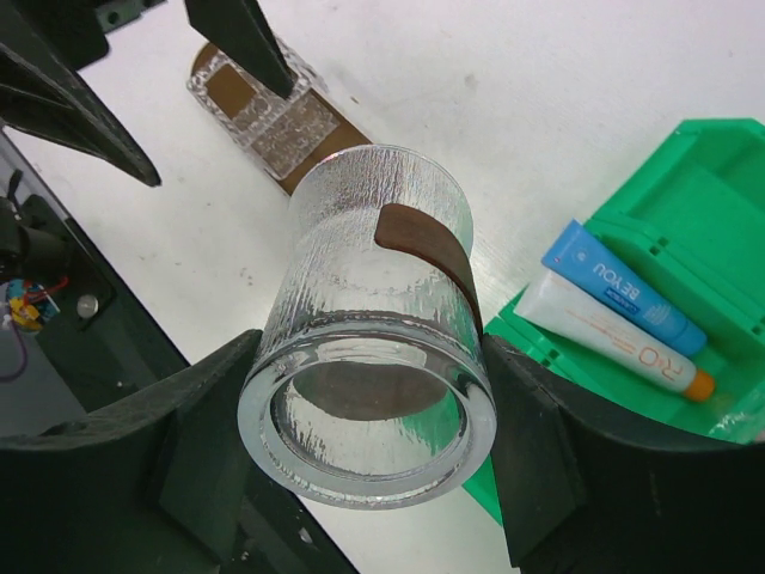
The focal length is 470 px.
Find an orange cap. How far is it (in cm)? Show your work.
Location: (699, 389)
Endpoints: (693, 400), (708, 374)
Apparent size = sqrt((708 - 693)**2 + (400 - 374)**2) = 30 px
Actual size ~ 2.4 cm
Distance = focal length * actual size / apparent size = 470 * 2.4 / 30 = 37.6 cm
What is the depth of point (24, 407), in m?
0.58
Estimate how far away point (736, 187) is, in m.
0.41
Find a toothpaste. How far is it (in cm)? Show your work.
Location: (554, 304)
Endpoints: (527, 289), (712, 391)
Apparent size = sqrt((712 - 527)**2 + (391 - 289)**2) = 211 px
Actual size ~ 16.8 cm
Distance = focal length * actual size / apparent size = 470 * 16.8 / 211 = 37.4 cm
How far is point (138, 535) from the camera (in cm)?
6.9
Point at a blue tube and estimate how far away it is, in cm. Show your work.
Location: (577, 256)
Endpoints: (556, 240), (699, 351)
Apparent size = sqrt((699 - 556)**2 + (351 - 240)**2) = 181 px
Actual size ~ 14.8 cm
Distance = focal length * actual size / apparent size = 470 * 14.8 / 181 = 38.4 cm
